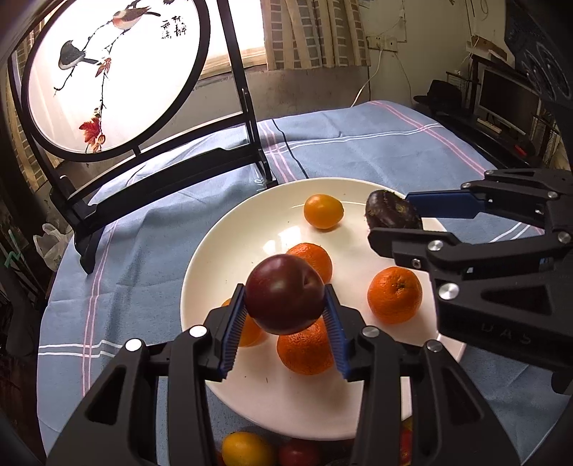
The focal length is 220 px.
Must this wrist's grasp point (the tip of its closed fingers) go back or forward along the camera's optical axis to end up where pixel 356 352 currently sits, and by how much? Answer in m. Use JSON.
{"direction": "back", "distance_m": 0.060}

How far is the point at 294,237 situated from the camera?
0.776ft

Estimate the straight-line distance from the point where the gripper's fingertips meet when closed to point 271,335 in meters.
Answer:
0.062

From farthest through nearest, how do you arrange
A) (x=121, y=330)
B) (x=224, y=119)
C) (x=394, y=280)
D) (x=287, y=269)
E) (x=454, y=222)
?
1. (x=224, y=119)
2. (x=454, y=222)
3. (x=121, y=330)
4. (x=394, y=280)
5. (x=287, y=269)

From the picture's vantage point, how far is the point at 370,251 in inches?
8.33

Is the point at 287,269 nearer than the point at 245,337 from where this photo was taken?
Yes

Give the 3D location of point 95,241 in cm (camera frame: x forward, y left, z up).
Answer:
(29.4, 34.4, -1.1)

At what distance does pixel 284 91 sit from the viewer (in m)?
0.844

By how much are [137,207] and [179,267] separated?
15.1cm

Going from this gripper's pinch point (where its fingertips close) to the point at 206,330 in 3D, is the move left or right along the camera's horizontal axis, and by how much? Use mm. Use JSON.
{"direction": "left", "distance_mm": 30}

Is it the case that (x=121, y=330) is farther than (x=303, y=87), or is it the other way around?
(x=303, y=87)

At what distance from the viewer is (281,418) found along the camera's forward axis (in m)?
0.105

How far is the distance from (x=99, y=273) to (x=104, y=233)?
4.14 inches

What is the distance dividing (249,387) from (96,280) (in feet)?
0.929

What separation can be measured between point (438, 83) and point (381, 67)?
312mm

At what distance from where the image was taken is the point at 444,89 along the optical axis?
685 mm

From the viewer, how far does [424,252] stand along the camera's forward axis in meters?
0.085

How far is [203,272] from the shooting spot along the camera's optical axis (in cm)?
19.7

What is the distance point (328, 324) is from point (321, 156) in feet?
1.037

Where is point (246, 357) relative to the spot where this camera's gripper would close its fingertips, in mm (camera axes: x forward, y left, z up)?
(24, 29, -62)

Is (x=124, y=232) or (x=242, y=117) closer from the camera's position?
(x=242, y=117)

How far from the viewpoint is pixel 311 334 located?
0.132m

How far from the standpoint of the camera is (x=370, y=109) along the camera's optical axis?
49.3 centimetres

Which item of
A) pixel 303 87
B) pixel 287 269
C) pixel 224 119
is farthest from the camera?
pixel 303 87

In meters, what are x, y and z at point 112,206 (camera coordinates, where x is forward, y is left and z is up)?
(0.284, 0.286, 0.049)

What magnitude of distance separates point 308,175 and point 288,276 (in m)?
0.254

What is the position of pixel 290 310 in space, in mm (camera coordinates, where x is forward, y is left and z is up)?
(93, -3, -33)
